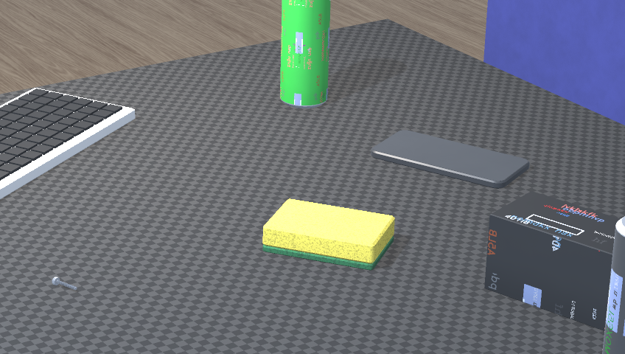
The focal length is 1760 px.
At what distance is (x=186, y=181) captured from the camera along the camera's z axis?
1.76 metres

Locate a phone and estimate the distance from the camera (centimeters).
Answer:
(450, 158), 180.8 centimeters

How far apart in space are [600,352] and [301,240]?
11.75 inches

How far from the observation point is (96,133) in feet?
6.03

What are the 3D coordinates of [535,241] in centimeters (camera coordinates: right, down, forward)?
(19.1, 5.5, 150.5)

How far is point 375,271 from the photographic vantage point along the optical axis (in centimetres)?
158.2

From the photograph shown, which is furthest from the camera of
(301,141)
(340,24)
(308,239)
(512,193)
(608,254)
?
(340,24)

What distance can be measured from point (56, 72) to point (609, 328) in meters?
3.04

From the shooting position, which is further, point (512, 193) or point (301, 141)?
point (301, 141)

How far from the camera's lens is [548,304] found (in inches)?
59.69

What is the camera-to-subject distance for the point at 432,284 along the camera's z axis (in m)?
1.56

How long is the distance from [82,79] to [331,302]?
24.07 inches

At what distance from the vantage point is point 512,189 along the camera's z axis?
1.76 meters

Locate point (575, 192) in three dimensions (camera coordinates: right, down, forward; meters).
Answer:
(0.262, 0.016, 1.757)

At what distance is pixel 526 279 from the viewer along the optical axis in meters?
1.52

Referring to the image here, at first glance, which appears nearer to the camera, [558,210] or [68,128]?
[558,210]

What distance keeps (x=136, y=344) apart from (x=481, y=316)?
29.6 centimetres

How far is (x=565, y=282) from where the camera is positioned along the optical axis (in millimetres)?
1498
